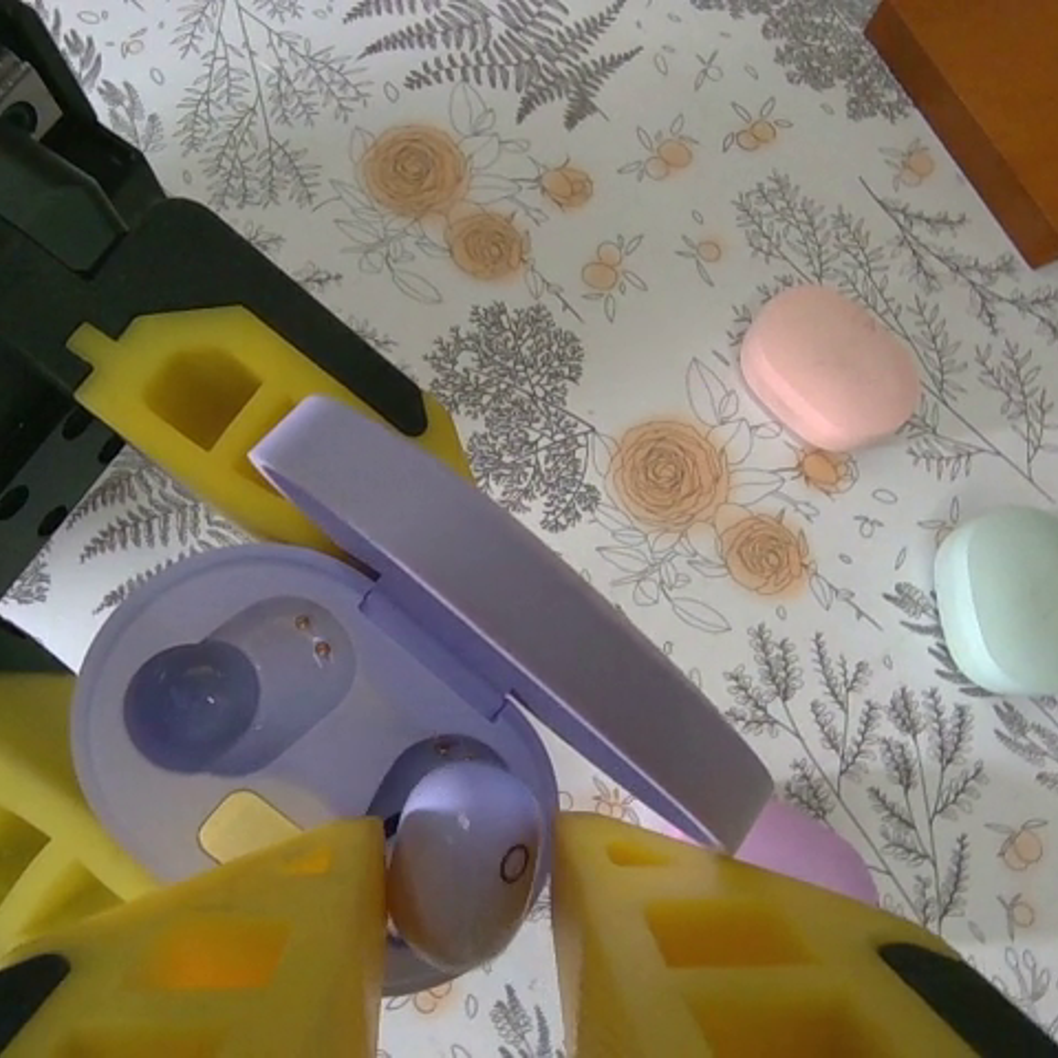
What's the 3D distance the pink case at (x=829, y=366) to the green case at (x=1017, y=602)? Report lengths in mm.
Best guess: 92 mm.
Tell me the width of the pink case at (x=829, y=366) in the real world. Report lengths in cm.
Close to 5.9 cm.
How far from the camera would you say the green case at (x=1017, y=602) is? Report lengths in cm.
Depth: 26.0 cm.
